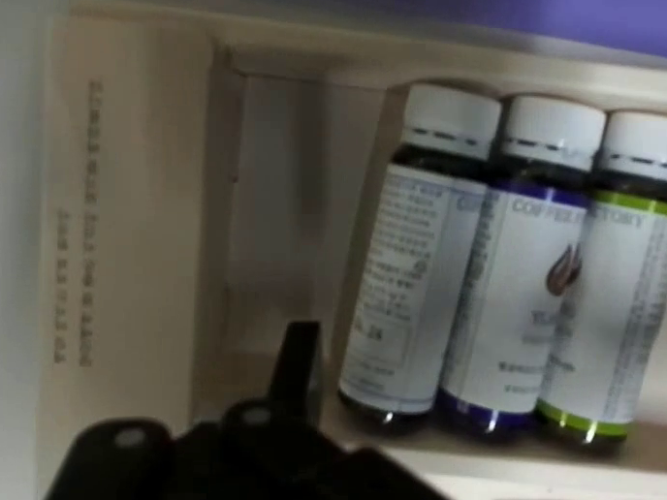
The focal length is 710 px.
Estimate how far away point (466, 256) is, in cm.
16.5
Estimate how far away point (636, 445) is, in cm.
18.0
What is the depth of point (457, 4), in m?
0.177
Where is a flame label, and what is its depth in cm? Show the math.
Pixel: (566, 269)
Opposite edges: (549, 292), (579, 253)
Span in pixels = √((579 − 549)² + (292 − 253)²) = 49 px
True span ≈ 1.2 cm
Depth = focal length × true span / span in pixels = 710 × 1.2 / 49 = 17.4 cm
